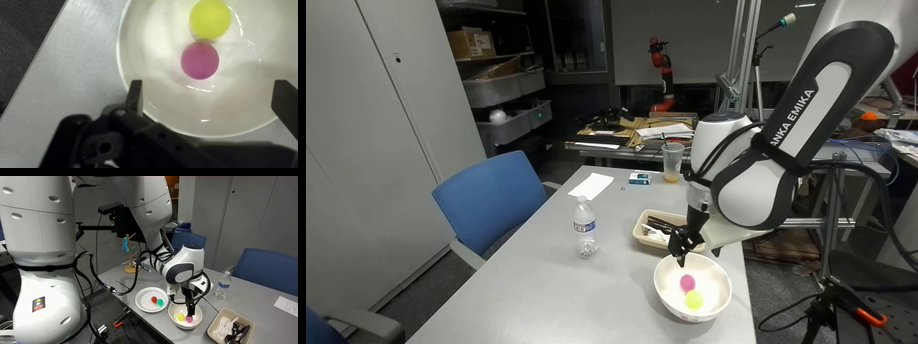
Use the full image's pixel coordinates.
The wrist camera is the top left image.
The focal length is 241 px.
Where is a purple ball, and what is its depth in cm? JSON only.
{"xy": [200, 61], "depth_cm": 24.6}
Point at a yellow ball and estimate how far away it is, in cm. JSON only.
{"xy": [209, 18], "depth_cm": 22.3}
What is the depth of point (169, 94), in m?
0.254
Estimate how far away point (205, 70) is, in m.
0.246
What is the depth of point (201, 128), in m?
0.237
